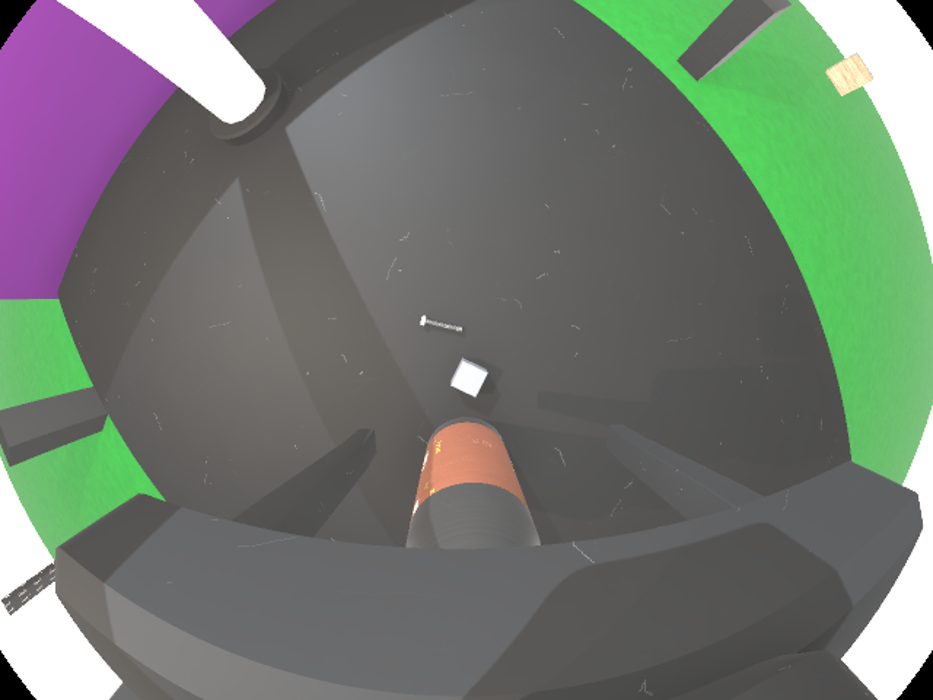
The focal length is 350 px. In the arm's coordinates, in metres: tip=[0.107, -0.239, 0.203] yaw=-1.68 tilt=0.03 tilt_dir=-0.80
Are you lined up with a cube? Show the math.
Cube: pixel (468, 376)
Spot straight below the gripper: (477, 386)
Gap right in the image ≈ -0.007 m
Gap up in the image ≈ 0.007 m
Image right, in the arm's axes = (cos(yaw), sin(yaw)) = (cos(-1.68), sin(-1.68)) = (-0.109, -0.994)
Image up, in the arm's axes = (-sin(yaw), cos(yaw)) = (0.994, -0.109)
Move = gap right * image right + gap up * image up = -0.007 * (-0.109, -0.994) + 0.007 * (0.994, -0.109) = (0.008, 0.006) m
Target = tip + move = (0.107, -0.239) + (0.008, 0.006) = (0.115, -0.233) m
Length of the move = sqrt(0.008^2 + 0.006^2) = 0.010 m
Lined up (within 0.02 m)? 0.010 < 0.02, so yes
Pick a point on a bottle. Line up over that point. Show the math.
Bottle: pixel (470, 492)
Spot straight below the gripper: (477, 386)
Gap right in the image ≈ -0.010 m
Gap up in the image ≈ -0.030 m
Image right, in the arm's axes = (cos(yaw), sin(yaw)) = (cos(-1.68), sin(-1.68)) = (-0.109, -0.994)
Image up, in the arm's axes = (-sin(yaw), cos(yaw)) = (0.994, -0.109)
Move = gap right * image right + gap up * image up = -0.010 * (-0.109, -0.994) + (-0.030) * (0.994, -0.109) = (-0.029, 0.013) m
Target = tip + move = (0.107, -0.239) + (-0.029, 0.013) = (0.078, -0.226) m
Length of the move = sqrt((-0.029)^2 + 0.013^2) = 0.032 m
Lined up before moving (within 0.02 m)? 0.032 >= 0.02, so no
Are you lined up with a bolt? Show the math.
Bolt: pixel (439, 324)
Spot straight below the gripper: (477, 386)
Gap right in the image ≈ -0.029 m
Gap up in the image ≈ 0.046 m
Image right, in the arm's axes = (cos(yaw), sin(yaw)) = (cos(-1.68), sin(-1.68)) = (-0.109, -0.994)
Image up, in the arm's axes = (-sin(yaw), cos(yaw)) = (0.994, -0.109)
Move = gap right * image right + gap up * image up = -0.029 * (-0.109, -0.994) + 0.046 * (0.994, -0.109) = (0.049, 0.024) m
Target = tip + move = (0.107, -0.239) + (0.049, 0.024) = (0.156, -0.215) m
Length of the move = sqrt(0.049^2 + 0.024^2) = 0.055 m
Lined up (within 0.02 m)? 0.055 >= 0.02, so no
